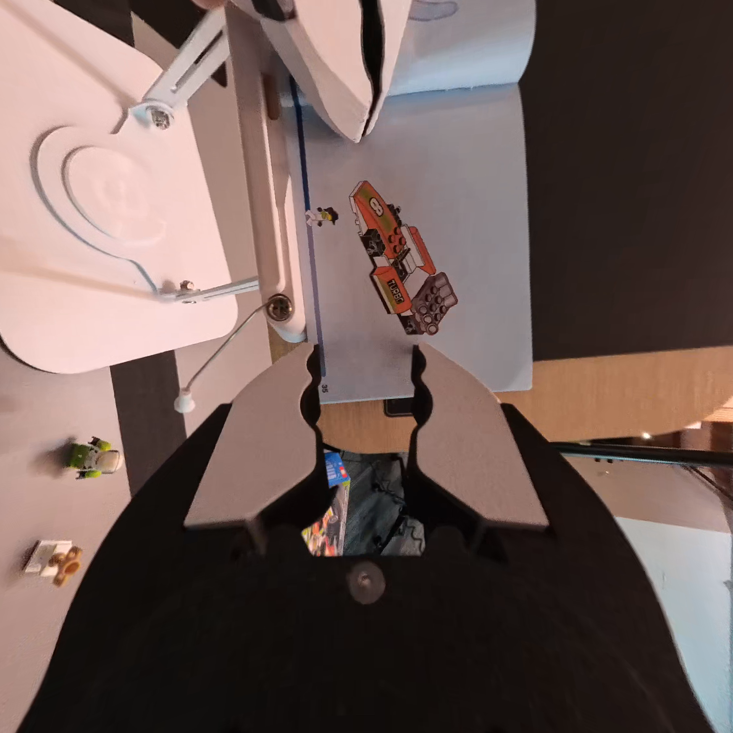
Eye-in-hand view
farther of the lime-green minifigure at (93,458) and the pale blue instruction booklet at (456,222): The lime-green minifigure
the spot at (581,14) z distance from camera: 12.7 centimetres
more remote of the spot at (591,478) and the spot at (562,224): The spot at (591,478)
the spot at (370,490) distance from viewpoint: 216.0 centimetres
camera-to-spot at (100,193) distance: 20.9 centimetres
the spot at (506,354) depth: 14.6 centimetres
the spot at (453,554) distance from viewpoint: 5.6 centimetres
